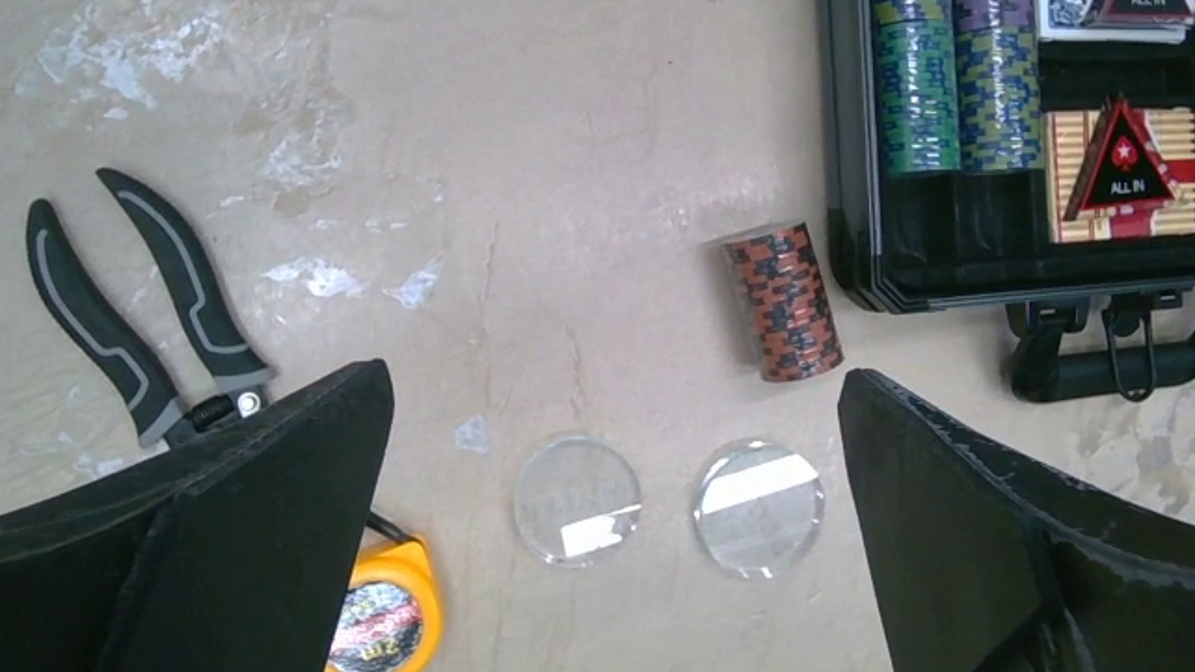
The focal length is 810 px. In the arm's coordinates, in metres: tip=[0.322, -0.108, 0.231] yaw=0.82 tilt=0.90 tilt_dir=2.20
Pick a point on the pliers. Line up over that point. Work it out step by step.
Pliers: at (82, 309)
Going straight down, the gripper lands at: (520, 321)
Gap right in the picture ≈ -0.172 m
Gap up in the picture ≈ 0.007 m
Picture right, in the arm's axes = (cos(yaw), sin(yaw)) = (cos(0.82), sin(0.82)) = (0.682, 0.731)
Picture up, in the arm's axes = (-sin(yaw), cos(yaw)) = (-0.731, 0.682)
Move = gap right · picture right + gap up · picture up = -0.172 · (0.682, 0.731) + 0.007 · (-0.731, 0.682) = (-0.122, -0.121) m
New position = tip + move = (0.322, -0.108) + (-0.122, -0.121) = (0.200, -0.229) m
Distance to move = √((-0.122)² + (-0.121)²) = 0.172 m
Already lined up (within 0.02 m)? 0.172 ≥ 0.02, so no
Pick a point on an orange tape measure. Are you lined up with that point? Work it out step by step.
Orange tape measure: at (389, 624)
Going straight down, the gripper lands at: (520, 321)
Gap right in the picture ≈ -0.055 m
Gap up in the picture ≈ -0.123 m
Picture right, in the arm's axes = (cos(yaw), sin(yaw)) = (cos(0.82), sin(0.82)) = (0.682, 0.731)
Picture up, in the arm's axes = (-sin(yaw), cos(yaw)) = (-0.731, 0.682)
Move = gap right · picture right + gap up · picture up = -0.055 · (0.682, 0.731) + (-0.123) · (-0.731, 0.682) = (0.052, -0.124) m
New position = tip + move = (0.322, -0.108) + (0.052, -0.124) = (0.374, -0.232) m
Distance to move = √(0.052² + (-0.124)²) = 0.134 m
Lined up (within 0.02 m)? 0.134 ≥ 0.02, so no
